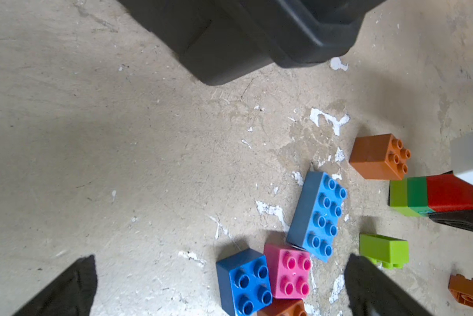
With the gripper opened to 60 millimeters, will the blue square seen at x=241, y=270 fit between the fingers?
a. Yes
b. No
a. Yes

I'd like the distance from the camera to the blue square seen at x=241, y=270.
a. 369 millimeters
b. 179 millimeters
b. 179 millimeters

Find the distance between the pink square seen at x=287, y=262 and the orange-brown brick seen at x=378, y=156.
a. 70 millimeters
b. 139 millimeters
c. 99 millimeters
b. 139 millimeters

From this vantage point, how far off is the pink square seen at x=287, y=262?
a. 193 millimeters
b. 130 millimeters
c. 87 millimeters
d. 58 millimeters
a. 193 millimeters

